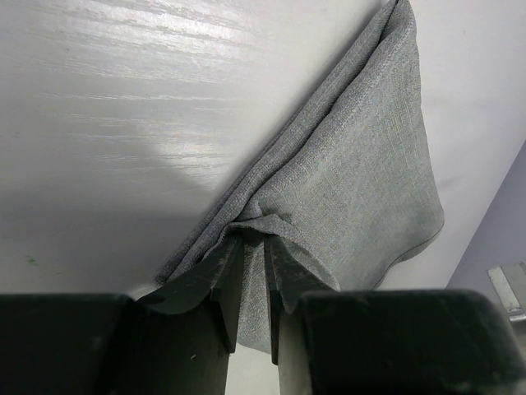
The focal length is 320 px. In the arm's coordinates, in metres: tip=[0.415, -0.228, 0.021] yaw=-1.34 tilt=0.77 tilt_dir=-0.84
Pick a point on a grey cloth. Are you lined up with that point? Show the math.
Grey cloth: at (342, 185)
Spot straight below the gripper: (252, 237)
Gap right in the picture: about 0.069 m
Gap up in the picture: about 0.002 m
Picture right, in the arm's axes = (cos(yaw), sin(yaw)) = (cos(-1.34), sin(-1.34)) = (0.229, -0.973)
Picture up, in the arm's axes = (-sin(yaw), cos(yaw)) = (0.973, 0.229)
Move = gap right * picture right + gap up * picture up = 0.069 * (0.229, -0.973) + 0.002 * (0.973, 0.229) = (0.018, -0.067) m
Target = tip + move = (0.415, -0.228) + (0.018, -0.067) = (0.433, -0.295) m
Distance to move = sqrt(0.018^2 + (-0.067)^2) = 0.069 m
Lined up (within 0.02 m)? 0.069 >= 0.02, so no
